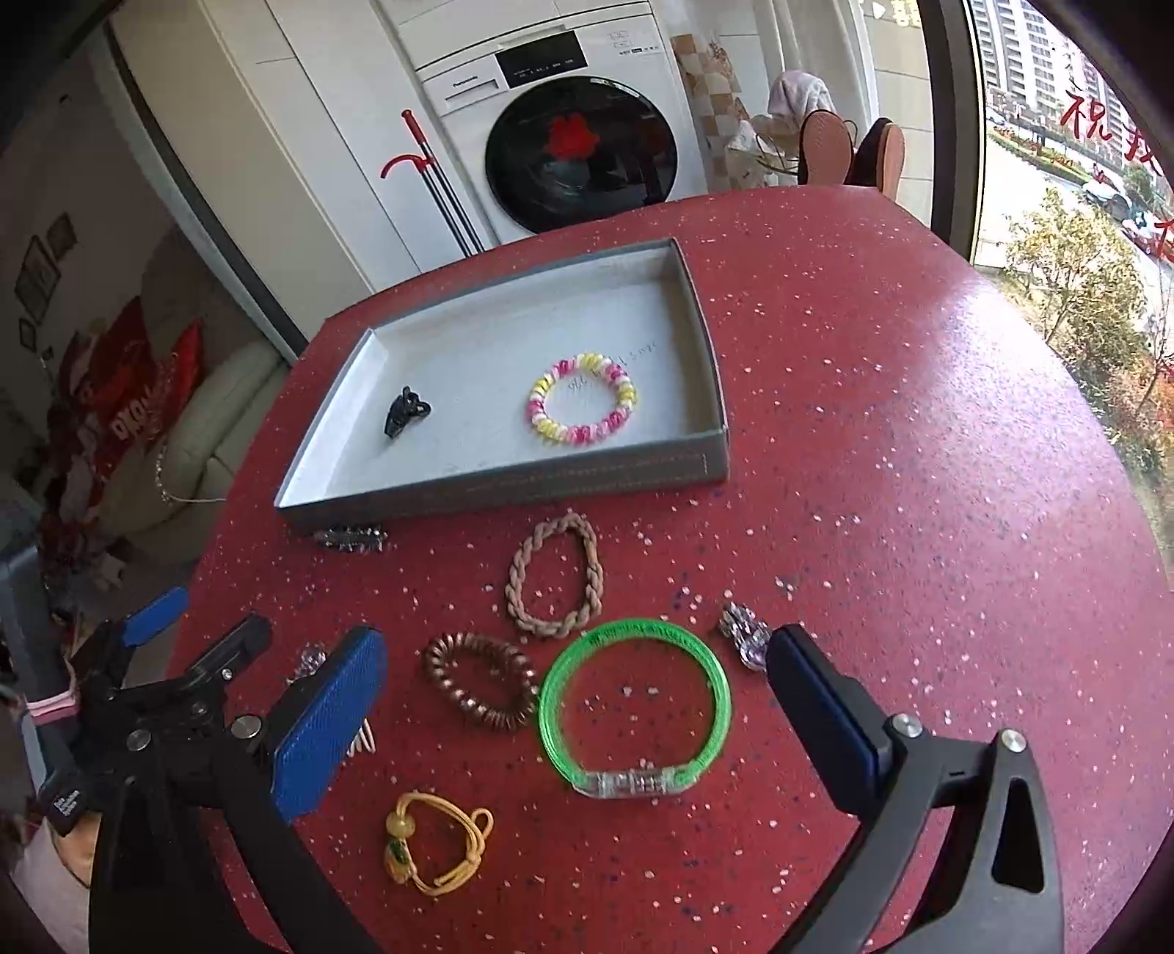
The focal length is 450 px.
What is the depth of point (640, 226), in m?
0.404
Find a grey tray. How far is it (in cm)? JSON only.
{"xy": [475, 352], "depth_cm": 33.9}
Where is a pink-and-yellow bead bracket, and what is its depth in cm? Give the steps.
Pixel: (601, 365)
Opposite edges: (531, 424), (628, 376)
Size in pixels = sqrt((628 - 531)^2 + (424 - 376)^2) = 108 px
Actual size ≈ 6.3 cm
Distance = focal length * actual size / size in pixels = 450 * 6.3 / 108 = 26.2 cm
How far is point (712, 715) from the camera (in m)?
0.156
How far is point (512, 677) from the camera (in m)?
0.189
